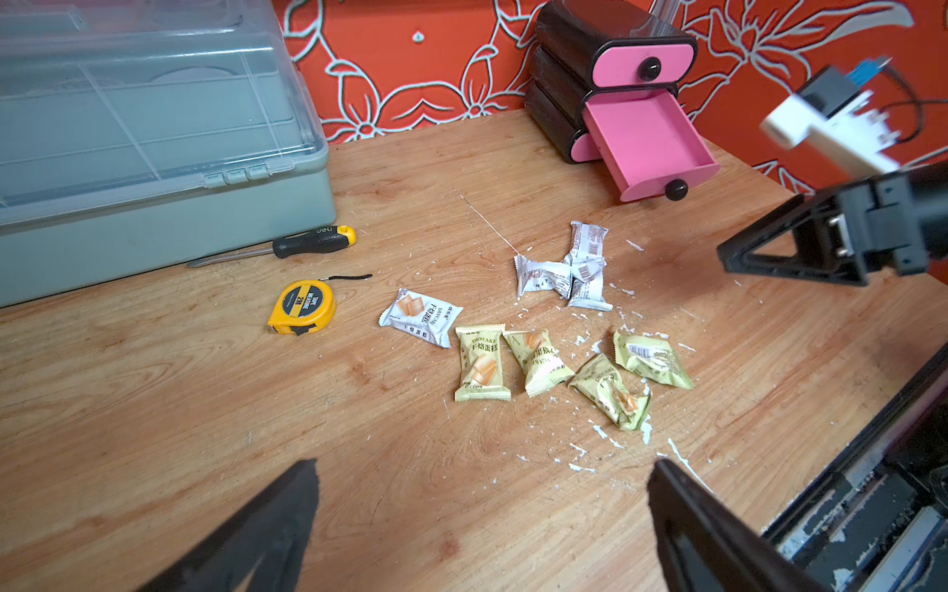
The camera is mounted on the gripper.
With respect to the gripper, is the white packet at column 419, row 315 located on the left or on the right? left
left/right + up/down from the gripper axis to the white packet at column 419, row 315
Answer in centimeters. 6.4 to the left and 10.4 down
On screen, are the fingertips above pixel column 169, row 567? yes
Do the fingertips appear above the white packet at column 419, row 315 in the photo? no
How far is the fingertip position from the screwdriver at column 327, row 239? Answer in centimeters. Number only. 38.9
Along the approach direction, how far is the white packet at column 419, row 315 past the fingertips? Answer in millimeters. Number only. 251
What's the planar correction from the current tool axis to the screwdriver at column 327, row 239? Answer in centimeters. 19.0 to the left and 5.1 down
